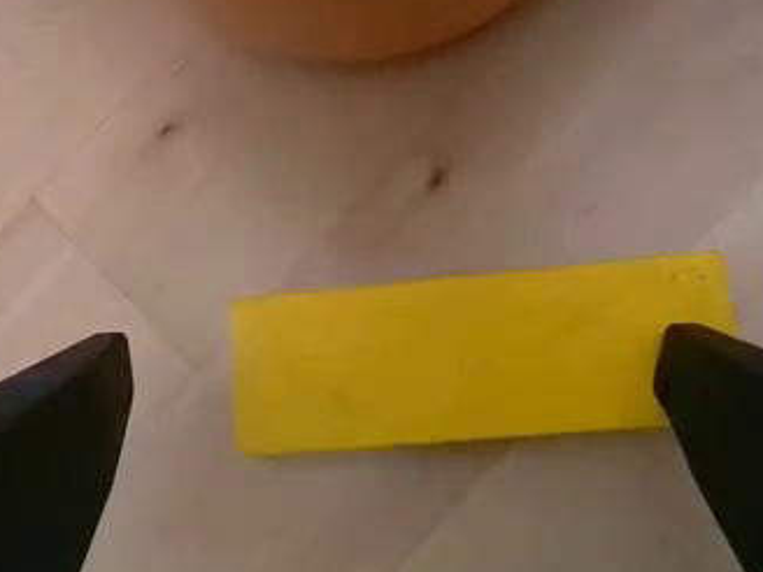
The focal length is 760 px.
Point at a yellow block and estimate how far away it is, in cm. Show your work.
Location: (512, 354)
Edge pixels: (475, 278), (491, 437)
Apparent size = sqrt((491 - 475)^2 + (437 - 278)^2) = 160 px
Real size ≈ 2.4 cm
Distance = focal length * real size / apparent size = 760 * 2.4 / 160 = 11.4 cm
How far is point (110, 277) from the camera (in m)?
0.13
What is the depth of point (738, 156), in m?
0.12
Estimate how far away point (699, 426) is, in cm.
9.7
